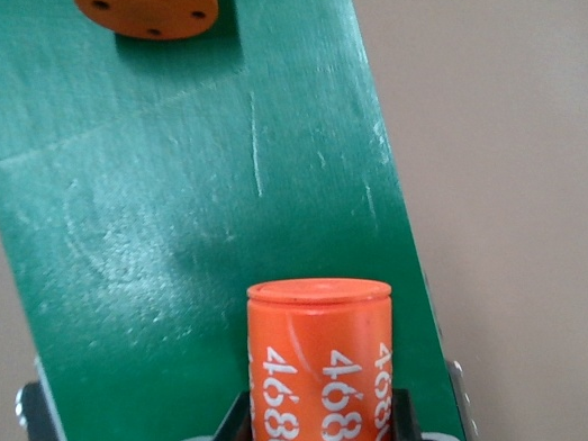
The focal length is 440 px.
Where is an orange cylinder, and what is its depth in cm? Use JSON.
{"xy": [323, 396], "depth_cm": 11.8}
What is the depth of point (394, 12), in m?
0.261
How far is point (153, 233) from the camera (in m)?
0.161
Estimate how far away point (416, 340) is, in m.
0.184
